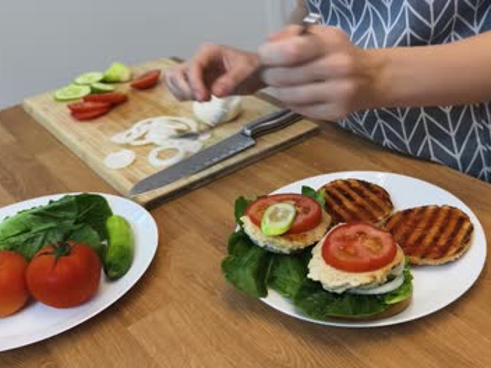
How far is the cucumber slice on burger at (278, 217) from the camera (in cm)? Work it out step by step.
Opposite edges: (261, 219), (294, 219)
Actual size ≈ 4.2 cm
Size in the image = 294 − 261 = 33 px
Focal length ≈ 560 px
Depth = focal length × actual size ÷ size in the image = 560 × 4.2 ÷ 33 = 71.3 cm
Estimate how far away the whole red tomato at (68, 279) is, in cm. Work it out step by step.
Opposite edges: (24, 274), (101, 274)
Actual size ≈ 9.1 cm
Size in the image = 101 − 24 = 77 px
Depth = focal length × actual size ÷ size in the image = 560 × 9.1 ÷ 77 = 66.2 cm
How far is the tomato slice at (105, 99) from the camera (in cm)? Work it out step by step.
Opposite edges: (82, 98), (127, 98)
Actual size ≈ 10.0 cm
Size in the image = 127 − 82 = 45 px
Depth = focal length × actual size ÷ size in the image = 560 × 10.0 ÷ 45 = 124.4 cm
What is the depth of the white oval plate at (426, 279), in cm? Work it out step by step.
Opposite edges: (267, 291), (468, 290)
Actual size ≈ 25.7 cm
Size in the image = √((468 − 267)² + (291 − 290)²) = 201 px
Depth = focal length × actual size ÷ size in the image = 560 × 25.7 ÷ 201 = 71.6 cm
